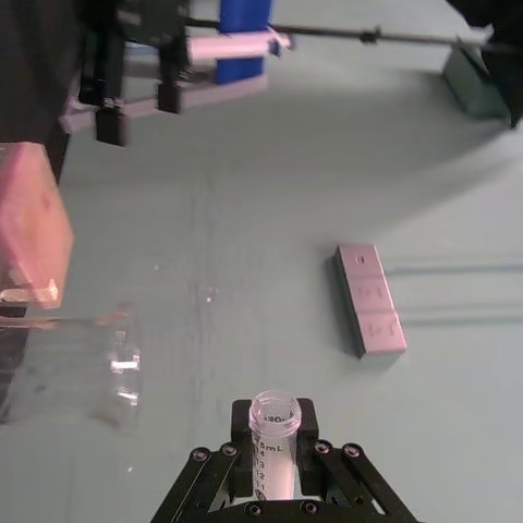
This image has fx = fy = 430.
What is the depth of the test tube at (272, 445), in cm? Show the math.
Physical size: about 1.4 cm
Edge pixels: (253, 445), (295, 445)
Size in the image = 295 - 253 = 42 px
Distance from the camera = focal length * physical size / size in the image = 430 * 1.4 / 42 = 14.3 cm
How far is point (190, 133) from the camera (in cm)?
115.2
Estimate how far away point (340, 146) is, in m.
1.198
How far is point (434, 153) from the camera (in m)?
1.237
